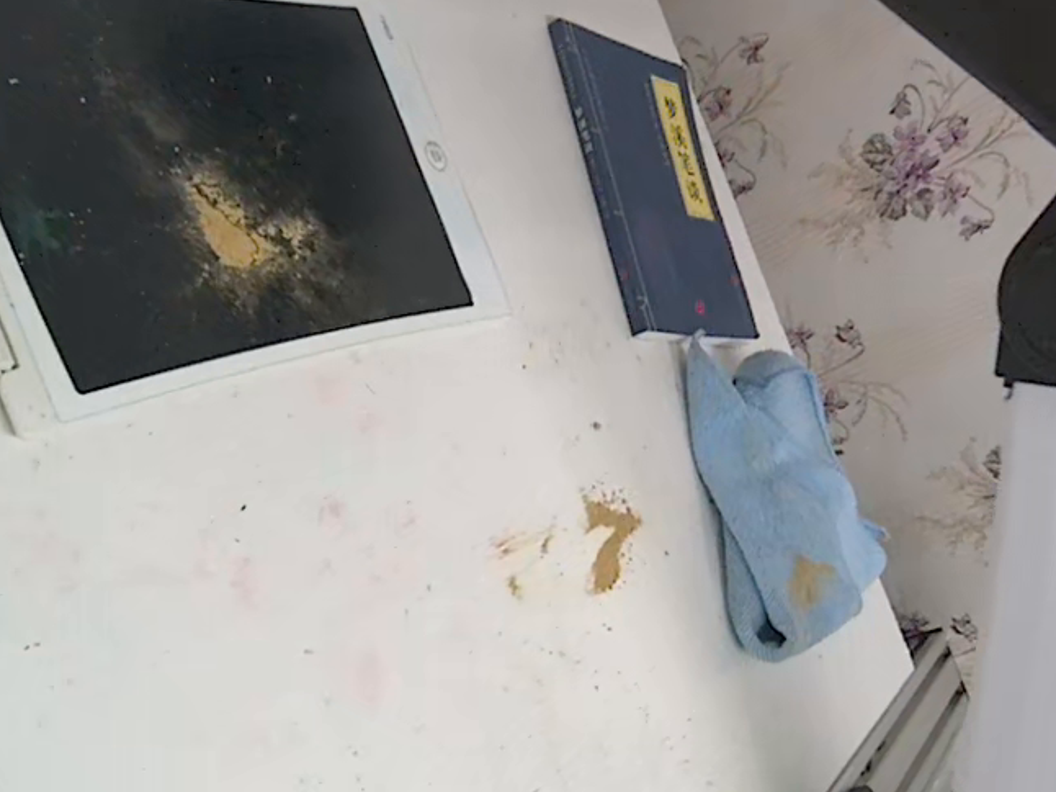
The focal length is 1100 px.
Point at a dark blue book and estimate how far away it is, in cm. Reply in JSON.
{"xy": [630, 90], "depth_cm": 68.9}
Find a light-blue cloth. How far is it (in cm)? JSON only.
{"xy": [805, 555], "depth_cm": 65.3}
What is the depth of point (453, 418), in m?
0.488
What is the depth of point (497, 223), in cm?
55.6
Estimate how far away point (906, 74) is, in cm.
80.1
